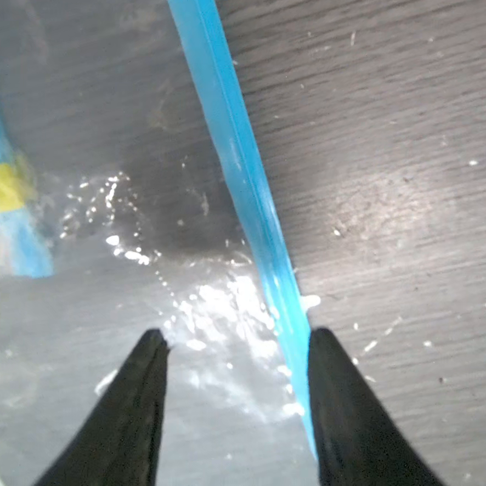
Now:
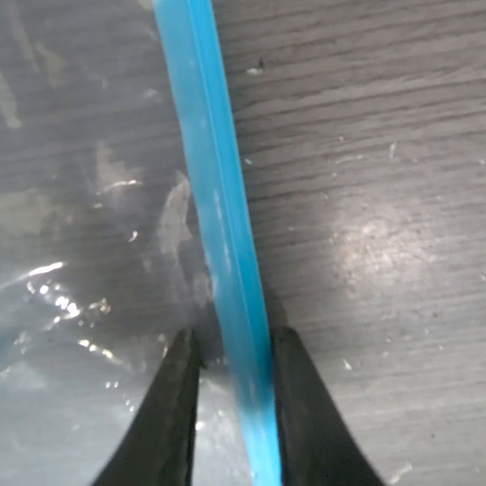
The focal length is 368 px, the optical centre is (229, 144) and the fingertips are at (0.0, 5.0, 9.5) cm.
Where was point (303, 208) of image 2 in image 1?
[284, 97]
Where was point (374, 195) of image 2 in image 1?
[342, 79]
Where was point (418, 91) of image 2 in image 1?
out of view
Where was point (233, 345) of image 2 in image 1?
[248, 220]
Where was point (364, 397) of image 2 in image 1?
[354, 259]
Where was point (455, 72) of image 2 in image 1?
out of view
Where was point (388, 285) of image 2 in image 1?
[363, 158]
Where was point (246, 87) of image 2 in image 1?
out of view
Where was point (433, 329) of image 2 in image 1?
[405, 194]
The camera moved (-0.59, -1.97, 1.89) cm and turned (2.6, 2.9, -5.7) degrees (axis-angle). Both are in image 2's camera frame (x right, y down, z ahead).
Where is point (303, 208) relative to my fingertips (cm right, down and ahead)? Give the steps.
Same point in image 1: (284, 97)
Lens distortion: small
Without the rotation = (284, 97) rotated by (-2.6, -2.9, 5.7) degrees = (268, 119)
Parallax in y = 119 − 208 = -89 px
Pixels from centre = 119 − 144 = -25 px
Depth = (focal length × move down − pixels from centre × move ahead) ÷ parallax = (368 × (-1.97) − (-25) × 1.89) ÷ (-89) = (-724.96 − (-47.25)) ÷ (-89) = -677.71 ÷ (-89) = 7.6 cm
Right of the camera = (x − centre x) × depth ÷ focal length = (303 − 229) × 7.6 ÷ 368 = 1.5 cm
Down from the camera = (y − centre y) × depth ÷ focal length = (208 − 144) × 7.6 ÷ 368 = 1.3 cm
From the fingertips = (right, down, depth) − fingertips = (1.5, 1.3, 7.6) − (0.0, 5.0, 9.5) = (1.5, -3.7, -1.9) cm
Between the fingers? no
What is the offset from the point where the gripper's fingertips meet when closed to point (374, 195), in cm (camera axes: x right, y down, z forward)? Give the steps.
Same point in image 1: (342, 79)
Lens distortion: small, but non-square pixels can throw off triangulation
Depth ≈ 8.3 cm
Right of the camera = (x − centre x) × depth ÷ focal length = (374 − 229) × 8.3 ÷ 368 = 3.3 cm
Down from the camera = (y − centre y) × depth ÷ focal length = (195 − 144) × 8.3 ÷ 368 = 1.2 cm
From the fingertips = (right, down, depth) − fingertips = (3.3, 1.2, 8.3) − (0.0, 5.0, 9.5) = (3.3, -3.8, -1.2) cm
Between the fingers? no
